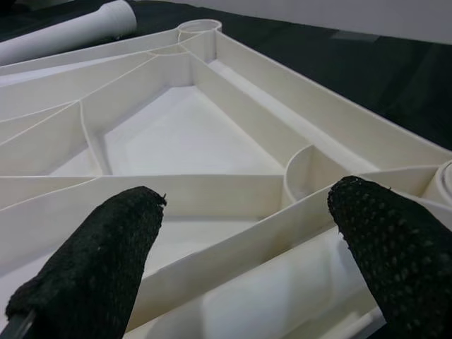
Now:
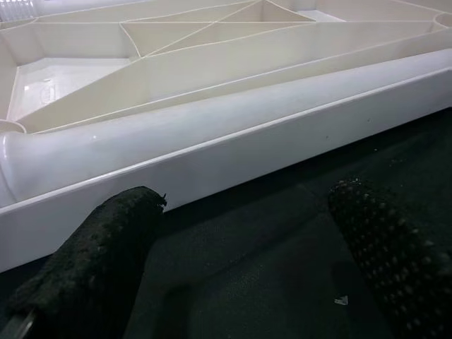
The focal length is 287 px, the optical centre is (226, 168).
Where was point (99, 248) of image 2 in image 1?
on the gripper
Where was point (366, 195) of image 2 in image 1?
on the gripper
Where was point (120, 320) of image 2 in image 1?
on the gripper
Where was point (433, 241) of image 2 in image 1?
on the gripper
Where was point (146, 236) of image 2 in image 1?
on the gripper
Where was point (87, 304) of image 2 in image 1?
on the gripper
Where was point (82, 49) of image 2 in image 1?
out of view
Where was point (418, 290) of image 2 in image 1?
on the gripper
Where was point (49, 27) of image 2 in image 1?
out of view
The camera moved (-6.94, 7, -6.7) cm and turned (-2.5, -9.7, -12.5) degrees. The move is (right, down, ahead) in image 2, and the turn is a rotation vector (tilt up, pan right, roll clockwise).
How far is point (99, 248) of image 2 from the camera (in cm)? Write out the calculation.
Same point in image 1: it moves with the camera, so can't triangulate
Estimated depth ≈ 6.0 cm
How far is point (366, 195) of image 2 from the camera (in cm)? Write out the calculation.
Same point in image 1: it moves with the camera, so can't triangulate
Estimated depth ≈ 8.0 cm
